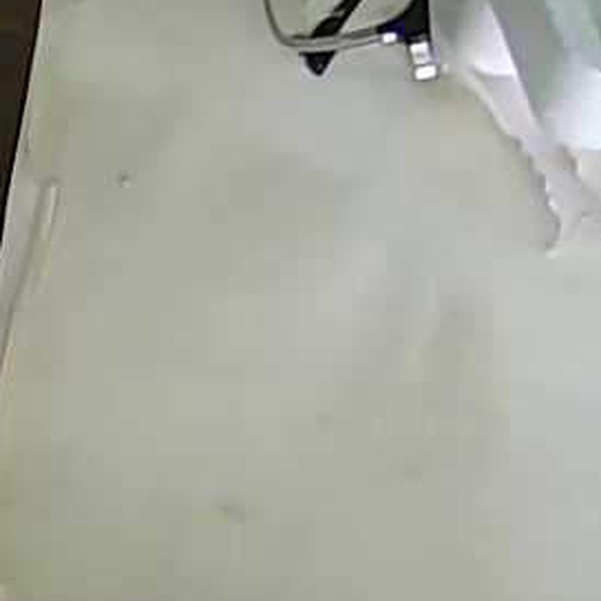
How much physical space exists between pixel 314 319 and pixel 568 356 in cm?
5.3

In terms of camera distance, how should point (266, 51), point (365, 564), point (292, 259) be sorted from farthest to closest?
1. point (266, 51)
2. point (292, 259)
3. point (365, 564)

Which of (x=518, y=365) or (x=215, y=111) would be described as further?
(x=215, y=111)

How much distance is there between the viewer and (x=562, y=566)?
253 millimetres

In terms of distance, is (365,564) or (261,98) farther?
(261,98)

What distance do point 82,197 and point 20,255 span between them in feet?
0.07

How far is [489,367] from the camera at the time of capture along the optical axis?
274 mm

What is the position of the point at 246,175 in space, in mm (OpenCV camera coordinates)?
(-13, -29, 300)

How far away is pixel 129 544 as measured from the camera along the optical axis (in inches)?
9.85

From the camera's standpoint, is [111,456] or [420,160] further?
[420,160]

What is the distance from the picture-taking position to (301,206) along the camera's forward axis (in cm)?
29.6

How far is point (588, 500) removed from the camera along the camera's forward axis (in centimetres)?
26.0

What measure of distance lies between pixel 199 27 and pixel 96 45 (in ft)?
0.09

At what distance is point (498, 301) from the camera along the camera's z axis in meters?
0.28

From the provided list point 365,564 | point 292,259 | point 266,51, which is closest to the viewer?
point 365,564

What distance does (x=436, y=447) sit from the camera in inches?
10.43

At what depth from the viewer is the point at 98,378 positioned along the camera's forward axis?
26.8cm

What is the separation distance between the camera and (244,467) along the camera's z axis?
10.22 inches

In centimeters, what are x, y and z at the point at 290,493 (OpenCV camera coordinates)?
(-0.2, 3.8, 25.7)

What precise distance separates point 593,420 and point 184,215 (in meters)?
0.10

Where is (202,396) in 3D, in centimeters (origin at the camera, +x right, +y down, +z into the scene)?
(-2.1, 2.0, 26.8)

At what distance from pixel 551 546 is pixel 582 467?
1.9 cm

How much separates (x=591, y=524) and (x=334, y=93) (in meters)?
0.12
